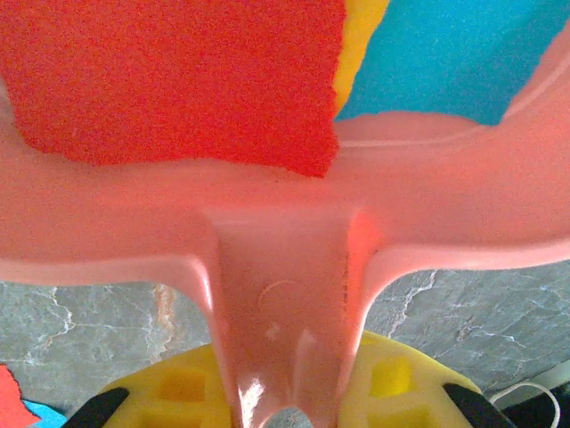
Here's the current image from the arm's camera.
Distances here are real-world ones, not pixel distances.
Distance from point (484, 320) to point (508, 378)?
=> Just about 61 millimeters.
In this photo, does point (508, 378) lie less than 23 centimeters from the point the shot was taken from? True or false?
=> true
